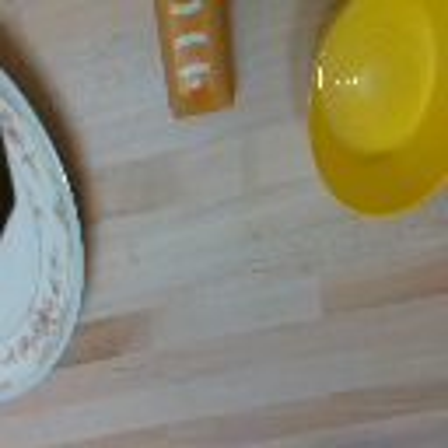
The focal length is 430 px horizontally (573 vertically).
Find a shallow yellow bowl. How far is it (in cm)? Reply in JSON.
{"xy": [383, 103], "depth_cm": 32.7}
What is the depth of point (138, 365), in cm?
39.8
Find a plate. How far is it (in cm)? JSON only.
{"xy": [36, 264], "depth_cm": 37.1}
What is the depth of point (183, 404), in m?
0.411
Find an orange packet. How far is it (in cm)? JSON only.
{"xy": [194, 57], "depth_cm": 29.6}
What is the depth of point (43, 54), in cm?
31.8
